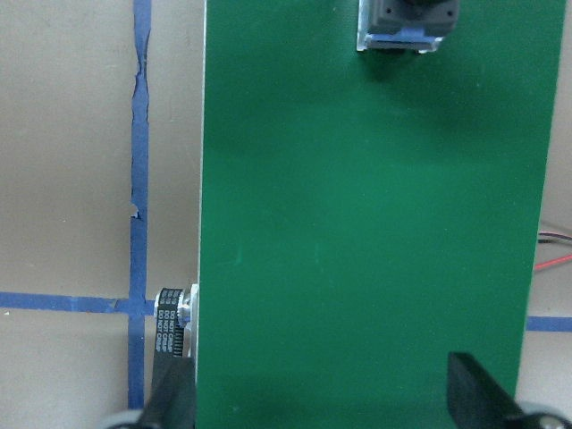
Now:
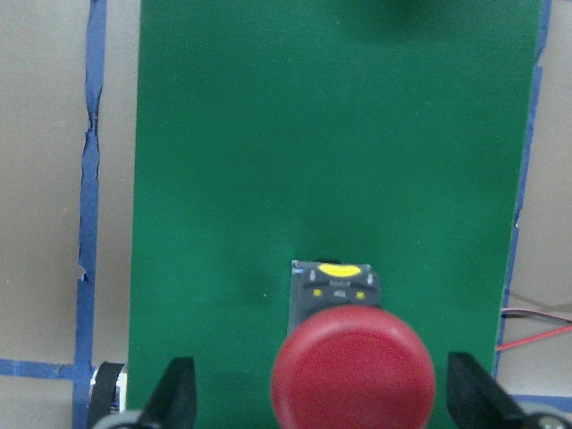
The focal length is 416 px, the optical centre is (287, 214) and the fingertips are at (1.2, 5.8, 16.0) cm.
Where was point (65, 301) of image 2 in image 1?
[119, 238]
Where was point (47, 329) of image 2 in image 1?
[103, 265]
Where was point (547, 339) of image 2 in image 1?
out of view
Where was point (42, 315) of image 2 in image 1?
[98, 252]
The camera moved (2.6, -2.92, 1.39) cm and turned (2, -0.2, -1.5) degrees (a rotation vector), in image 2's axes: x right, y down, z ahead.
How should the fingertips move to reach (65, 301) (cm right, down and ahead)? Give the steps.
In image 1: (119, 238)
Lens distortion: small
Without the rotation = (119, 238) rotated by (-2, 0.2, 1.5) degrees = (120, 248)
Parallax in x = 120 - 65 = 55 px
Pixels from centre = 120 - 287 = -167 px
Depth = (focal length * move right - pixels from centre * move ahead) / parallax = (416 * 2.6 - (-167) * 1.39) / 55 = (1081.6 - (-232.13)) / 55 = 1313.73 / 55 = 23.9 cm
Right of the camera = (x - centre x) * depth / focal length = (65 - 287) * 23.9 / 416 = -12.8 cm
Down from the camera = (y - centre y) * depth / focal length = (301 - 214) * 23.9 / 416 = 5.0 cm
From the fingertips = (right, down, depth) - fingertips = (-12.8, 5.0, 23.9) - (1.2, 5.8, 16.0) = (-14.0, -0.8, 7.9) cm
Between the fingers? no
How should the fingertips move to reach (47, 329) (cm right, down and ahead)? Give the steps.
In image 1: (103, 265)
Lens distortion: small
Without the rotation = (103, 265) rotated by (-2, 0.2, 1.5) degrees = (102, 275)
Parallax in x = 102 - 47 = 55 px
Pixels from centre = 102 - 287 = -185 px
Depth = (focal length * move right - pixels from centre * move ahead) / parallax = (416 * 2.6 - (-185) * 1.39) / 55 = (1081.6 - (-257.15)) / 55 = 1338.75 / 55 = 24.3 cm
Right of the camera = (x - centre x) * depth / focal length = (47 - 287) * 24.3 / 416 = -14.0 cm
Down from the camera = (y - centre y) * depth / focal length = (329 - 214) * 24.3 / 416 = 6.7 cm
From the fingertips = (right, down, depth) - fingertips = (-14.0, 6.7, 24.3) - (1.2, 5.8, 16.0) = (-15.2, 0.9, 8.3) cm
Between the fingers? no
